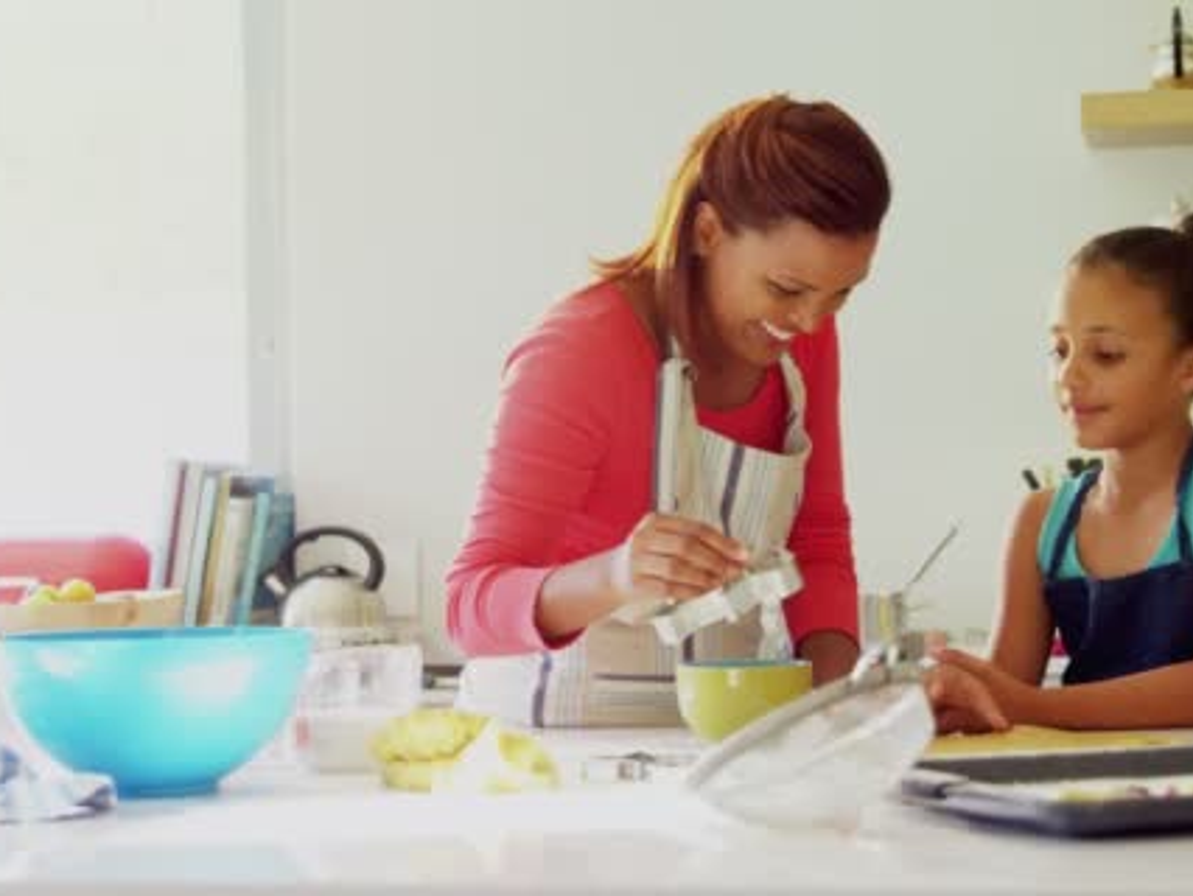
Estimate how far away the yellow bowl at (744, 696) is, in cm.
162.1
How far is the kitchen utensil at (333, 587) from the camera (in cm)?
353.7
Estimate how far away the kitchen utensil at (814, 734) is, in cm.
123.7
